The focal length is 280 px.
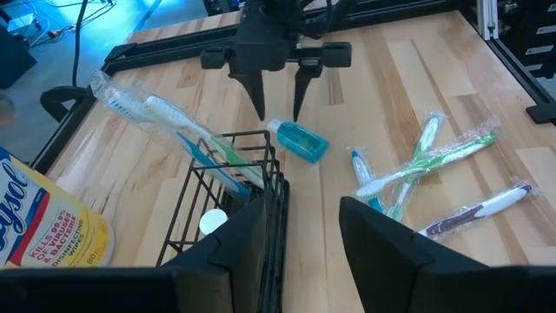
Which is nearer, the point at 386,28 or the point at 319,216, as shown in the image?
the point at 319,216

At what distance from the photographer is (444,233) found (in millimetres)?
270

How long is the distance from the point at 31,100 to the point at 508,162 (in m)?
3.265

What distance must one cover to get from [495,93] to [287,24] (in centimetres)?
29.2

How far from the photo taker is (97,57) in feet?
8.829

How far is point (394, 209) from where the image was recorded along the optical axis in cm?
29.3

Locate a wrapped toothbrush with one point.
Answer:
(175, 130)

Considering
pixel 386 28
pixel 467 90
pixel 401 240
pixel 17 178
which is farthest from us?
pixel 386 28

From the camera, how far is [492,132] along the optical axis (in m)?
0.330

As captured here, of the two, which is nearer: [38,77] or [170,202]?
[170,202]

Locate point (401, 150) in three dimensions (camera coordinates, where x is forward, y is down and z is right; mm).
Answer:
(342, -10, 149)

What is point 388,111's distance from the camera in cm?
38.7

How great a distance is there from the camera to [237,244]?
0.068 metres

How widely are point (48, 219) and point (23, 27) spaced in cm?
454.7

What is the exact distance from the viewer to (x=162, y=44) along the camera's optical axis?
63.6cm

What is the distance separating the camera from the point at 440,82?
402 millimetres

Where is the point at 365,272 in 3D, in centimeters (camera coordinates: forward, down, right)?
(8.3, 3.4, 2.5)

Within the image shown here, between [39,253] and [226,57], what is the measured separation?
0.886ft
